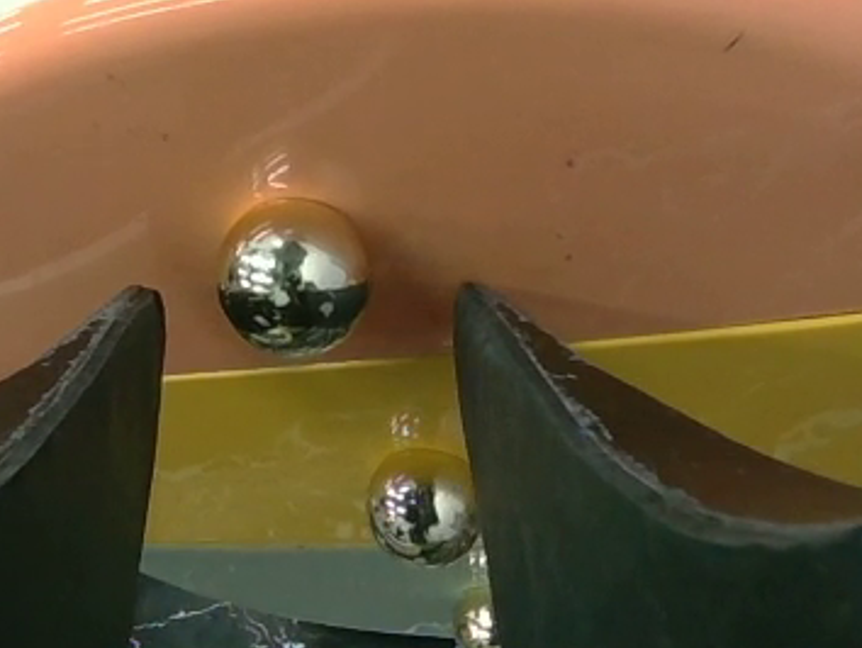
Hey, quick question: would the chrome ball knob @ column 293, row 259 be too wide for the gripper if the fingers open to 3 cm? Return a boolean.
false
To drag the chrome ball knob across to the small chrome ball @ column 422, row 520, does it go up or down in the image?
down
